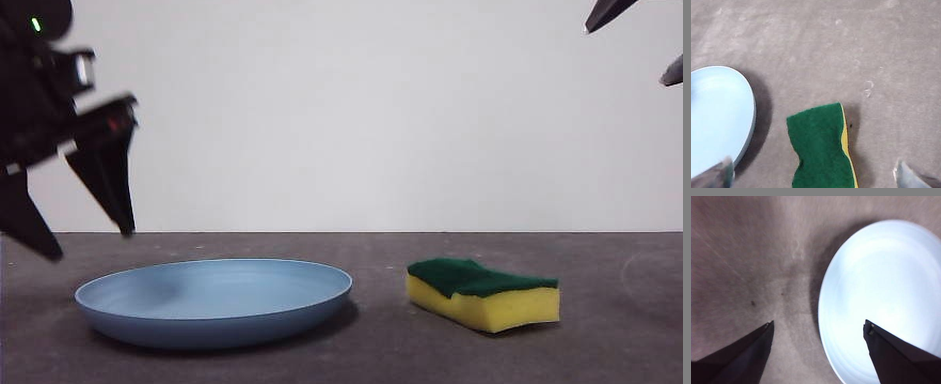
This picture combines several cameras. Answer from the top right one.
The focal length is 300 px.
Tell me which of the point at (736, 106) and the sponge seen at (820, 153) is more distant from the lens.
the point at (736, 106)
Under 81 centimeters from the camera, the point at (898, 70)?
yes
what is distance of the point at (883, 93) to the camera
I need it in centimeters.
approximately 35.2 centimeters
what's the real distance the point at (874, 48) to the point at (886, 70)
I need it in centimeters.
approximately 4.0 centimeters
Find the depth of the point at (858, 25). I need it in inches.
approximately 16.6 inches
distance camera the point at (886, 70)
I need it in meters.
approximately 0.366 meters
